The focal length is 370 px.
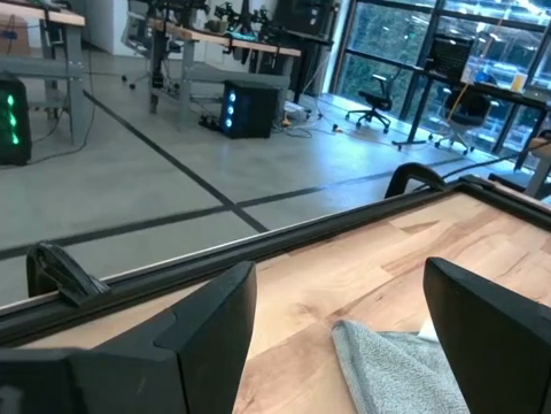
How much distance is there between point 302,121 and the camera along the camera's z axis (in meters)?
4.611

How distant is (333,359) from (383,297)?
0.371 ft

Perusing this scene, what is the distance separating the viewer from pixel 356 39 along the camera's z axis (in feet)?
17.265

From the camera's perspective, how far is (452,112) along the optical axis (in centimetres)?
425.6

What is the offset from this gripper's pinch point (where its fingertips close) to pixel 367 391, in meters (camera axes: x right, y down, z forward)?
(0.046, 0.108, 0.144)

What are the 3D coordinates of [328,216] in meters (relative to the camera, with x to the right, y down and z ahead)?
(0.071, 0.013, 0.490)

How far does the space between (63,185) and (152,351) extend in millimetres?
2484

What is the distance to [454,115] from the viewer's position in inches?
169.31

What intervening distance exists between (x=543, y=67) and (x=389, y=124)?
1.844m

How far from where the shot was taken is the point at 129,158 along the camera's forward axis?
2.746 meters

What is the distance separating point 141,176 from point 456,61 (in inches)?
128.36

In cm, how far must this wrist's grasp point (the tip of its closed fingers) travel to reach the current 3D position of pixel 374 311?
27.4

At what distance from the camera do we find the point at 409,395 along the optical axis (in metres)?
0.248

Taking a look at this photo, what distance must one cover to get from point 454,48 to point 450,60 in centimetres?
11.7

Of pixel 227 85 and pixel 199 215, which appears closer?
pixel 199 215

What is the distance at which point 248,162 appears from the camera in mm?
3089

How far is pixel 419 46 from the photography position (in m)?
4.714

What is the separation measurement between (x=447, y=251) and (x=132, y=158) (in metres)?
2.619

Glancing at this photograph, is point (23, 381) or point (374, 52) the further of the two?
point (374, 52)

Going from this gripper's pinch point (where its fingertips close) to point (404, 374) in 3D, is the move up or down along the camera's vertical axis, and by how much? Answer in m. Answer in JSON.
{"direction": "down", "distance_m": 0.102}

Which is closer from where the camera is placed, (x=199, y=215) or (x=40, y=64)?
(x=199, y=215)

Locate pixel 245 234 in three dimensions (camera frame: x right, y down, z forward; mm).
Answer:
(-165, 151, 2089)

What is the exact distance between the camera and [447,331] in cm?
8.9

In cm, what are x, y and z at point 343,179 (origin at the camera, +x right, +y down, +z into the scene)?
(59.0, -23.1, 316.3)

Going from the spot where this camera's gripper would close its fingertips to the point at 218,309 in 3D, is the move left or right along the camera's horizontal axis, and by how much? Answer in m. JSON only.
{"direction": "left", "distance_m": 0.030}

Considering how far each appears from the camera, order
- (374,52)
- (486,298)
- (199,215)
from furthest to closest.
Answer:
(374,52) → (199,215) → (486,298)

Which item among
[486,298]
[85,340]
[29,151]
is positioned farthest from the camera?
[29,151]
